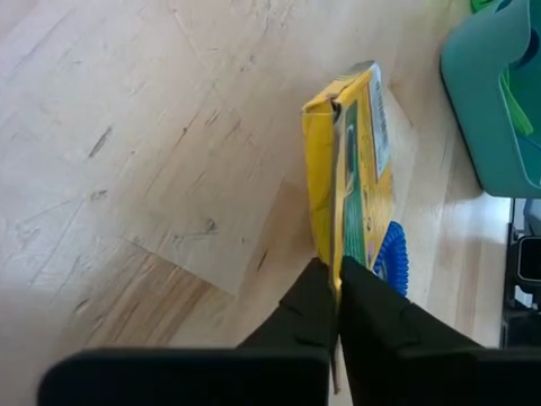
Q: The spot at pixel (x=9, y=327) is how far from the camera?
A: 8.0 cm
Q: The spot at pixel (x=245, y=227) is how far from the camera?
A: 12.4 cm
Q: The spot at pixel (x=213, y=97) is how far from the camera?
A: 12.0 cm
Q: The spot at pixel (x=520, y=64) is how far from the camera?
A: 28.4 cm
Q: The spot at pixel (x=438, y=240) is how far from the camera?
A: 22.9 cm
Q: The spot at pixel (x=477, y=320) is how far from the camera?
A: 26.6 cm
Q: Along the viewing direction, how far away is the spot at pixel (x=340, y=90)?
A: 10.2 cm
